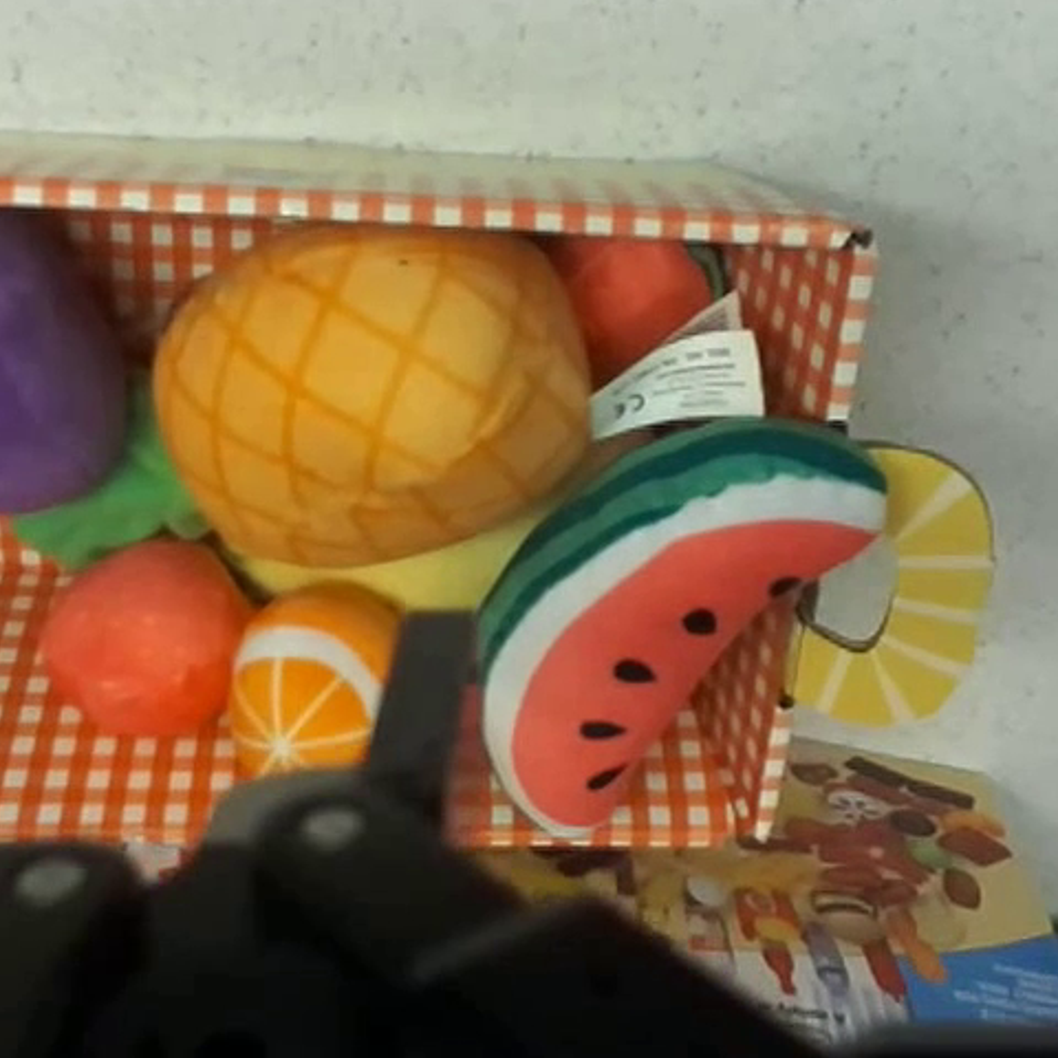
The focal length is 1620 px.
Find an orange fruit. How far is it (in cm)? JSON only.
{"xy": [322, 631], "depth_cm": 40.4}
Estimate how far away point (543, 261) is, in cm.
36.9
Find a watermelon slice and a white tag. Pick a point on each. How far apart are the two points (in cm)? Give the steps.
Watermelon slice: pixel (732, 510), depth ≈ 34.8 cm
White tag: pixel (695, 382), depth ≈ 37.4 cm
Offset across the image ≈ 3.0 cm
Depth offset = 37.4 - 34.8 = 2.6 cm
Distance = √(offset across the image² + depth offset²) = √(3.0² + 2.6²) = 4.0 cm
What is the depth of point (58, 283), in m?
0.387
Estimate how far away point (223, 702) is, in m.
0.426
